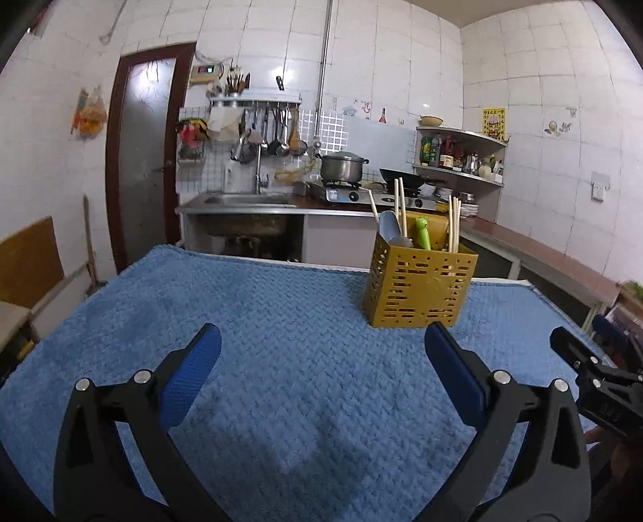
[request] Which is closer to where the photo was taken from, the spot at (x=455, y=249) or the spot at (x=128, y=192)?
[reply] Looks like the spot at (x=455, y=249).
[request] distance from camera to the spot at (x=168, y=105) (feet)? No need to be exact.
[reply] 4 feet.
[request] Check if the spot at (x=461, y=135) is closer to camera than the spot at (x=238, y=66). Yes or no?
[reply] no
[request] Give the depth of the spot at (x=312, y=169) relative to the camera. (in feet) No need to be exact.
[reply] Roughly 5 feet.
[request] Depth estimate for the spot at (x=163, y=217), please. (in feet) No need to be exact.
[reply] It's 5 feet away.
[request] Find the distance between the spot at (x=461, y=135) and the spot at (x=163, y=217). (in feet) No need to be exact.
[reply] 7 feet
